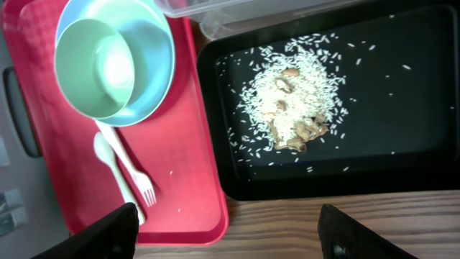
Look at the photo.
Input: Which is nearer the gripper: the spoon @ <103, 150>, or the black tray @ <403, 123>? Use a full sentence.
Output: Of the black tray @ <403, 123> and the spoon @ <103, 150>, the fingertips are closer to the black tray.
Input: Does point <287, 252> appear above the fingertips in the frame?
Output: No.
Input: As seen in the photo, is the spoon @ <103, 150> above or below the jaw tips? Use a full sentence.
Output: In the photo, the spoon @ <103, 150> is above the jaw tips.
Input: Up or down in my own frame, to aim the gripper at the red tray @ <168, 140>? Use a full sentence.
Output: For pointing at the red tray @ <168, 140>, the required vertical shift in the gripper's frame is down.
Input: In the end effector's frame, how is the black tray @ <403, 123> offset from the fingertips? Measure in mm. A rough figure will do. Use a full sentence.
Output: In the tool frame, the offset from the fingertips to the black tray @ <403, 123> is 190mm to the right, 28mm down and 160mm forward.
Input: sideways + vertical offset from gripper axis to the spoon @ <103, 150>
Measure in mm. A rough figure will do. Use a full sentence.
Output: In the end effector's frame, pointing the fingers straight at the spoon @ <103, 150> calls for a shift of 194mm to the left and 107mm down.
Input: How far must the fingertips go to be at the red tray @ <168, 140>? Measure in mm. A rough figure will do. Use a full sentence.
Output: The distance separating the red tray @ <168, 140> from the fingertips is 250mm.
